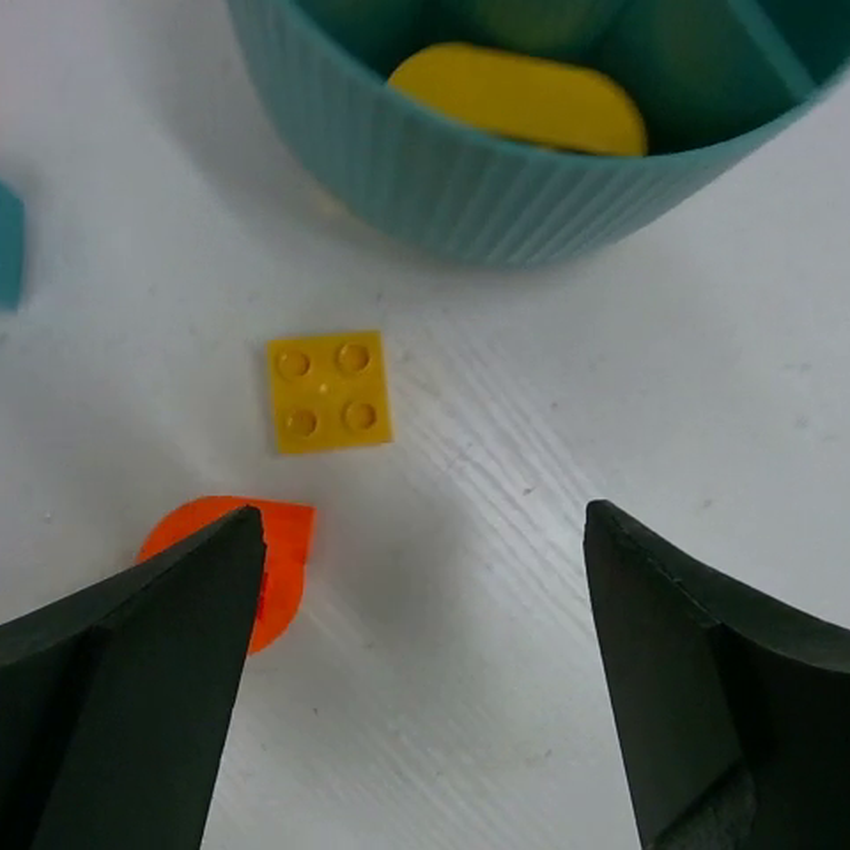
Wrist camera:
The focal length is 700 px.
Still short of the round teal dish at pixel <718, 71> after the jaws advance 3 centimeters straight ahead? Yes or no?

Yes.

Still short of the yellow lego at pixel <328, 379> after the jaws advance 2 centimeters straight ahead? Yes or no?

Yes.

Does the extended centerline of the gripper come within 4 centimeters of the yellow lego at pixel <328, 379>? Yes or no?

Yes.

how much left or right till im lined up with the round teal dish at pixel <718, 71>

Right 0.063 meters.

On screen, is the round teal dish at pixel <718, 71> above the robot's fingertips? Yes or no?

Yes.

